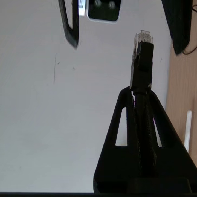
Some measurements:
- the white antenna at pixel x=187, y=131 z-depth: 16.5 in.
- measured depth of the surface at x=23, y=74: 21.3 in.
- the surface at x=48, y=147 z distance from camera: 20.8 in.
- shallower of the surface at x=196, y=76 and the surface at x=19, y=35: The surface at x=196, y=76.
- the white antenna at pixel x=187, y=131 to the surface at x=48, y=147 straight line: 15.2 in.
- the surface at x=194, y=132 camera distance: 16.6 in.
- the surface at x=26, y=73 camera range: 21.4 in.
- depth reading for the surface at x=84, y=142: 21.2 in.
